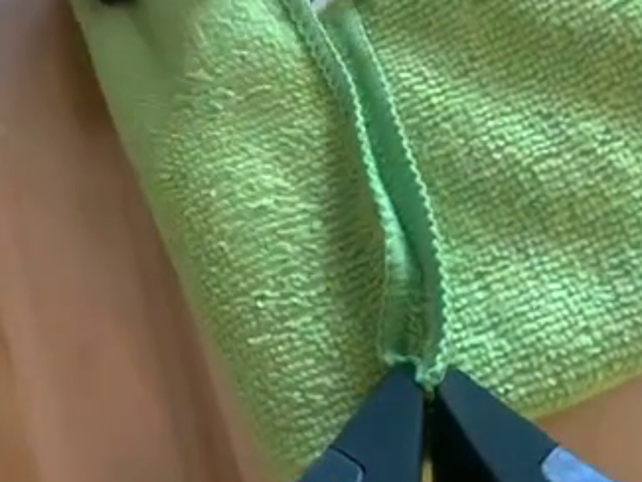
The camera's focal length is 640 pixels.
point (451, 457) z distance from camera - 3 in
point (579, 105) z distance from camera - 5 in
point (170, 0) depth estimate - 6 in
